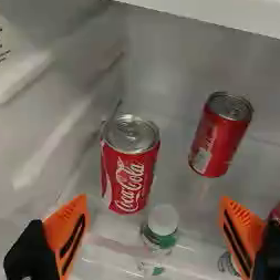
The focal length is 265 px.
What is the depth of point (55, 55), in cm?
22.1
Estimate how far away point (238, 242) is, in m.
0.157
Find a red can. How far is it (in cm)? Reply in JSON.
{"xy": [127, 172], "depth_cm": 25.0}
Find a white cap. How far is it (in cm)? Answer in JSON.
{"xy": [160, 222], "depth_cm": 34.5}
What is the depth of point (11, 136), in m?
0.198
